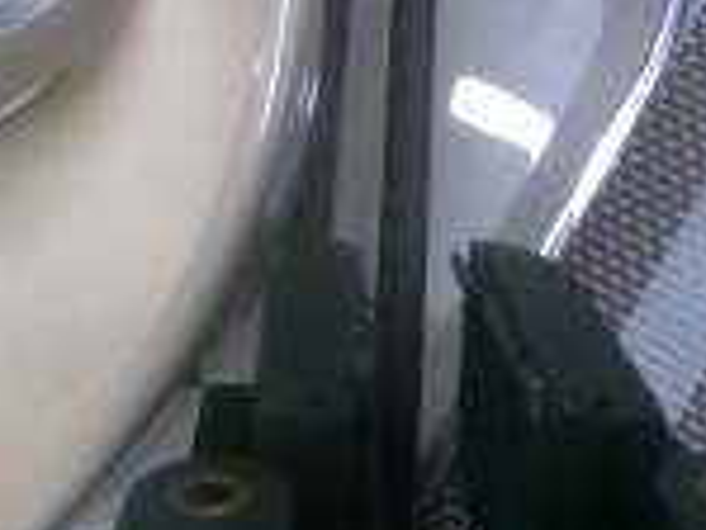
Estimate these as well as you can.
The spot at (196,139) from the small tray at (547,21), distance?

4.9 centimetres

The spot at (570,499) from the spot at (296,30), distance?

3.8 centimetres

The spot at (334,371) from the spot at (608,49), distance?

7.5 centimetres

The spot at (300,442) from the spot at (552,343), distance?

2.2 centimetres

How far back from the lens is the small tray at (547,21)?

13.8 centimetres

